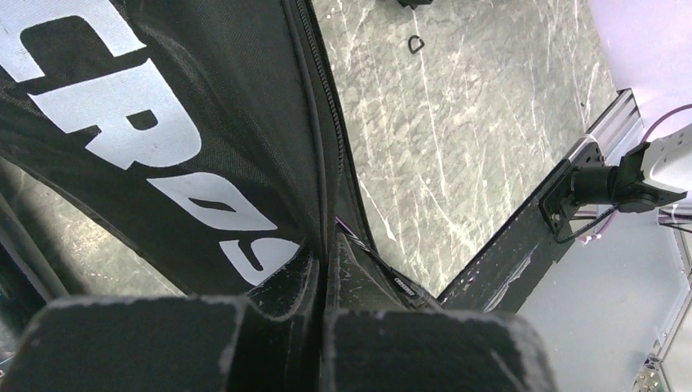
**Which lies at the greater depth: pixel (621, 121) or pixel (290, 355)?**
Pixel (621, 121)

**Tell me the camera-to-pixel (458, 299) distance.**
0.477m

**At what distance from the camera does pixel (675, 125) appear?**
0.699m

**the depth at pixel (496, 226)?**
0.517m

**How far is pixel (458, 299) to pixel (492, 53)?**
0.357m

